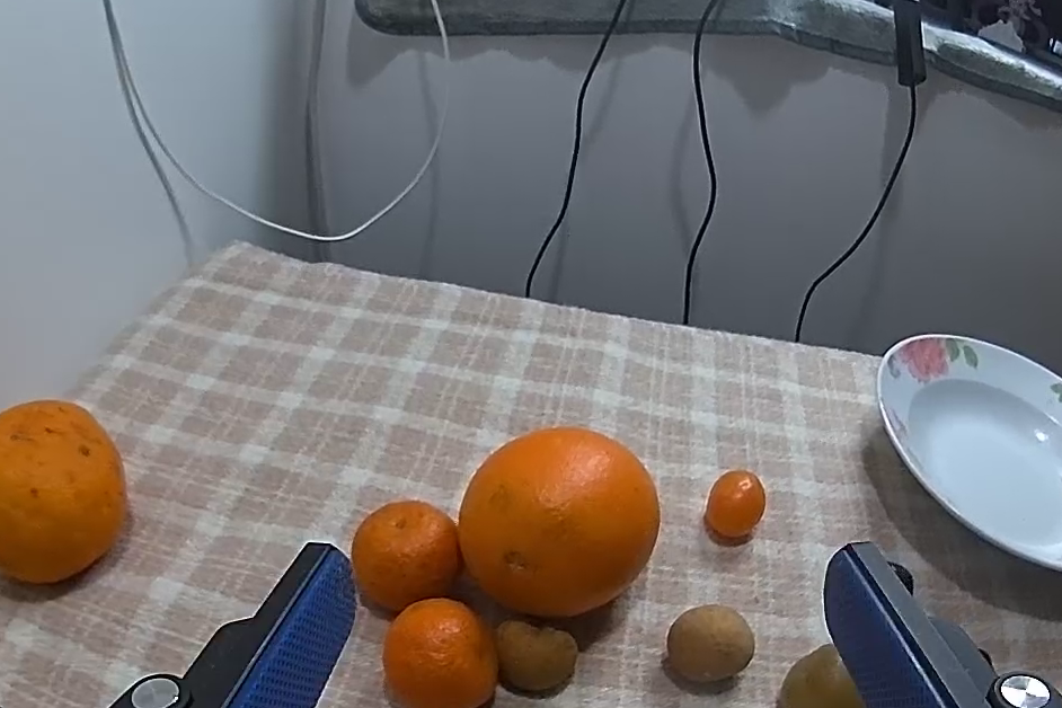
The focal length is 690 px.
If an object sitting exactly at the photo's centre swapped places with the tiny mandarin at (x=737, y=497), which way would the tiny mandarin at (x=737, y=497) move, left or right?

left

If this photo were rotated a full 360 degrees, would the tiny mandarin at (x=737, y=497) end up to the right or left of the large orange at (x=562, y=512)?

right

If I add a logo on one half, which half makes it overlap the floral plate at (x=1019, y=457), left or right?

right

